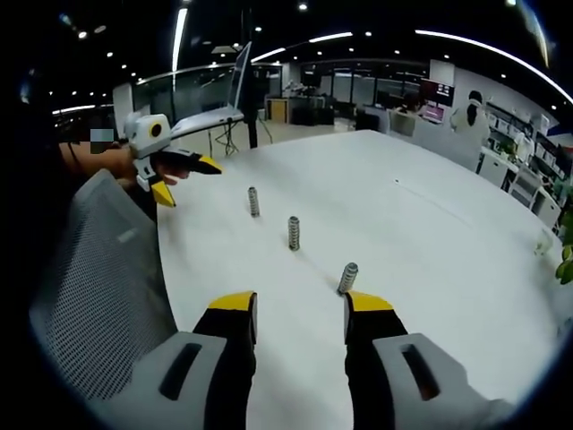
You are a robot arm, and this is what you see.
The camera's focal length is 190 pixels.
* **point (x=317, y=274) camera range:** 25cm
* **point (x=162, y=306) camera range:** 21cm
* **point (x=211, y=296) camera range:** 22cm
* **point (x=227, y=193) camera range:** 43cm
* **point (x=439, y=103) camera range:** 220cm
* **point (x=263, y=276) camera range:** 25cm
